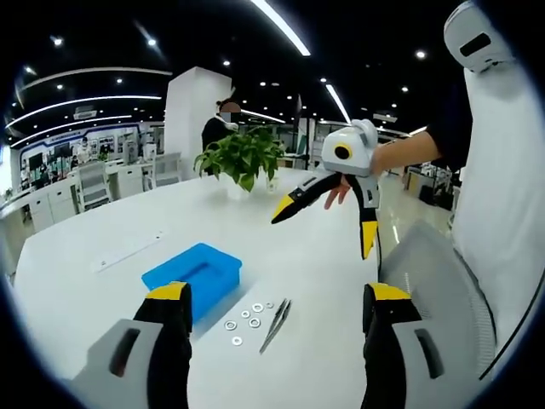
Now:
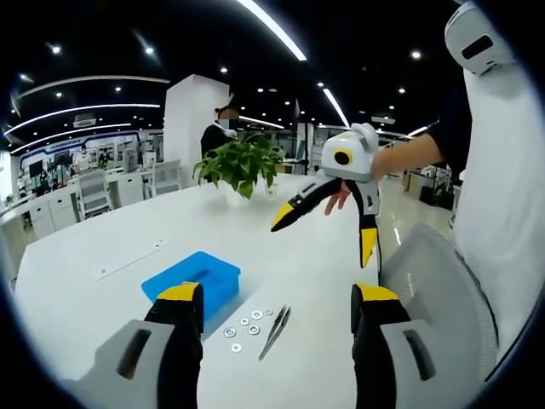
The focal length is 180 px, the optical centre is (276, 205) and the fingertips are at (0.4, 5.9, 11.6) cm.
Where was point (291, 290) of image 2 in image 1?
[291, 283]
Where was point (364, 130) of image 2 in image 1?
[363, 126]
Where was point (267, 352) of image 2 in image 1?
[268, 346]
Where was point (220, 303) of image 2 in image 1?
[220, 296]
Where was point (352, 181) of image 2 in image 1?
[352, 176]
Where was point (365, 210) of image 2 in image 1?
[365, 204]
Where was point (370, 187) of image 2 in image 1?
[370, 181]
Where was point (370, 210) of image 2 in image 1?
[370, 203]
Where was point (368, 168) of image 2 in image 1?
[367, 163]
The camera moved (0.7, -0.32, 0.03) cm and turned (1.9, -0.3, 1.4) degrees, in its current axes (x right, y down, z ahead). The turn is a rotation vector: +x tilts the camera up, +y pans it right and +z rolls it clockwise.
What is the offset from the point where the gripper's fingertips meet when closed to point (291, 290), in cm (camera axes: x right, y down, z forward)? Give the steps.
In image 1: (291, 283)
Lens distortion: small
Corrected for the turn = (291, 283) rotated by (-1.9, 0.3, -1.4) degrees = (294, 290)
Disparity in x = 294 − 291 = 3 px, too small to triangulate
Estimated depth ≈ 33.6 cm
Right of the camera ≈ 3.1 cm
Down from the camera ≈ 17.4 cm
Offset = (right, down, depth) − fingertips = (3.1, 17.4, 33.6) − (0.4, 5.9, 11.6) = (2.7, 11.5, 22.0) cm
Between the fingers? no
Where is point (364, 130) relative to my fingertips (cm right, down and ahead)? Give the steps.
In image 1: (363, 126)
Lens distortion: too large to triangulate
Estimated depth ≈ 22.3 cm
Right of the camera ≈ 12.7 cm
Down from the camera ≈ -10.8 cm
Offset = (right, down, depth) − fingertips = (12.7, -10.8, 22.3) − (0.4, 5.9, 11.6) = (12.3, -16.7, 10.7) cm
Between the fingers? no
